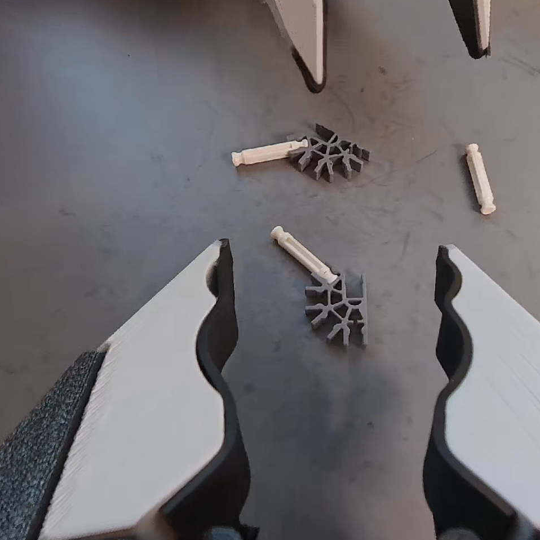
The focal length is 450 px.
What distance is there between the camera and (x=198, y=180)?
0.205 m

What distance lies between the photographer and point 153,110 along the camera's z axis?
0.223 m

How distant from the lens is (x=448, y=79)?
0.708 feet

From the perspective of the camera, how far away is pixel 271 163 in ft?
0.673

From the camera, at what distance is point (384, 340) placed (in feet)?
0.544

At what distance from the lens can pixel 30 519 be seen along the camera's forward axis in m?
0.066

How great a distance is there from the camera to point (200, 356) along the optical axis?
9.3 cm

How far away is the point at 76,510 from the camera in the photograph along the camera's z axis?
66 millimetres
